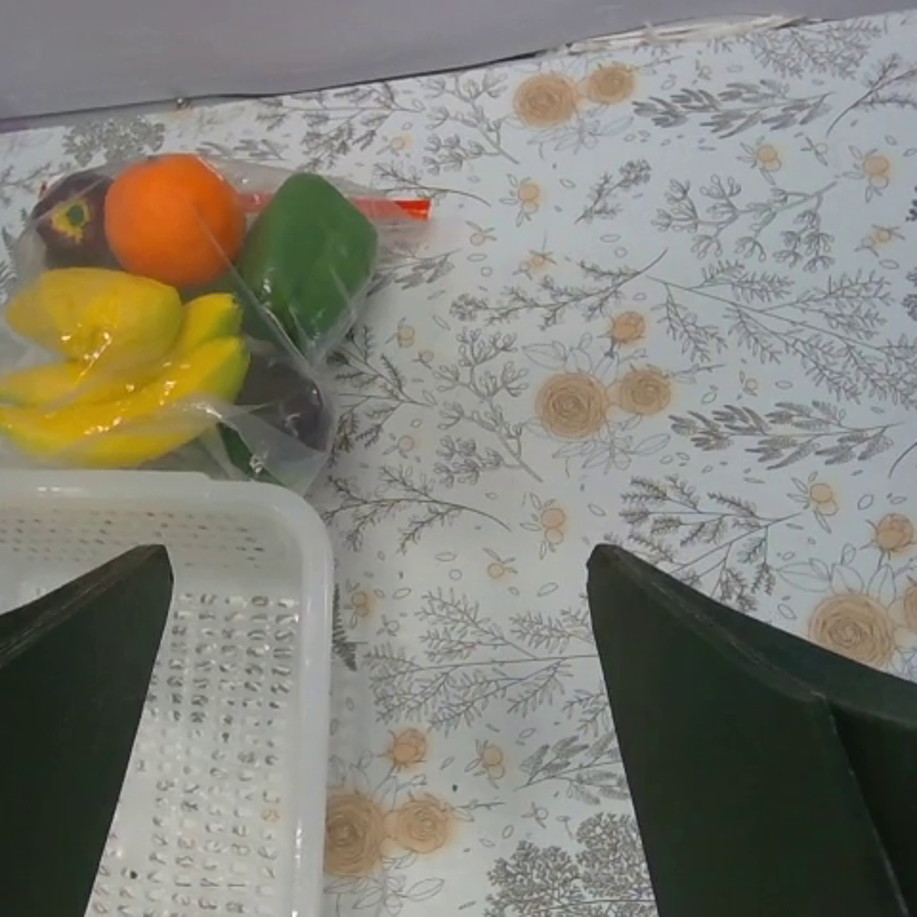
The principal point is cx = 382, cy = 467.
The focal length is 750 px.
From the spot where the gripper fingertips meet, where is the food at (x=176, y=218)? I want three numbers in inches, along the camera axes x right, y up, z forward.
(-4.1, 5.8, 9.3)

